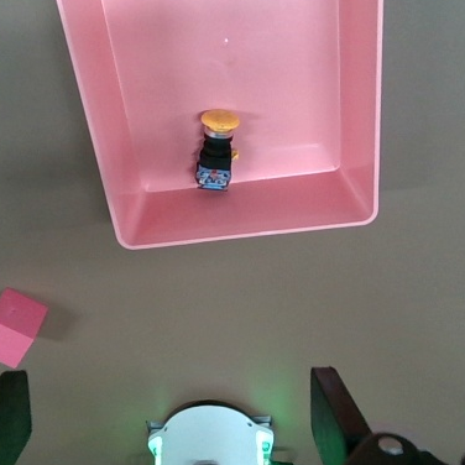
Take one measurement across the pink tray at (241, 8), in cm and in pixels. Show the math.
True size ≈ 24.3 cm
Edge pixels: (77, 75), (380, 75)
Size in the image = 380 - 77 = 303 px
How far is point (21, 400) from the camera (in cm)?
14.4
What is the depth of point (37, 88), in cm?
48.5
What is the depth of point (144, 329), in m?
0.632
